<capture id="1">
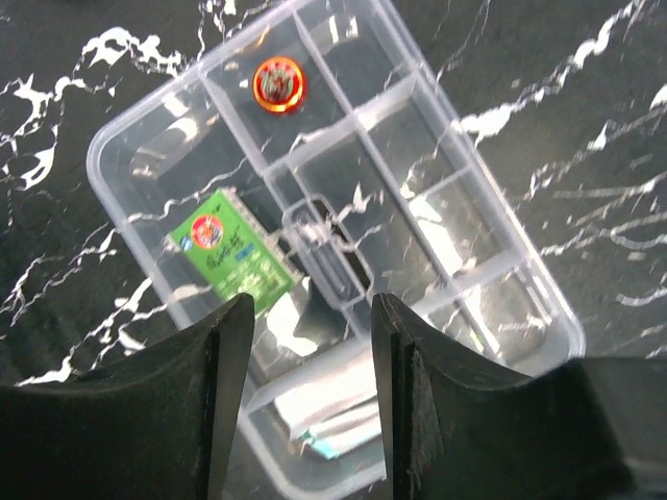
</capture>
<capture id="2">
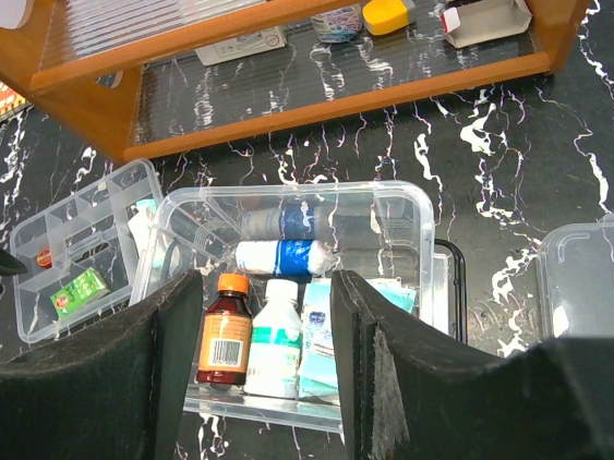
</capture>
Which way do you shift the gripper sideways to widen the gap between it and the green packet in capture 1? right
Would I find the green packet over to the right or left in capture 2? left
